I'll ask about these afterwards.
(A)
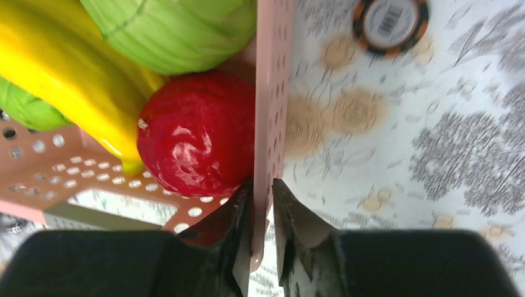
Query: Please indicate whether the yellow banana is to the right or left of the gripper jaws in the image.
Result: left
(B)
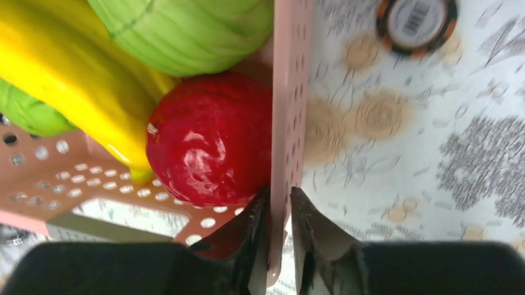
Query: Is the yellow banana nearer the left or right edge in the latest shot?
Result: left
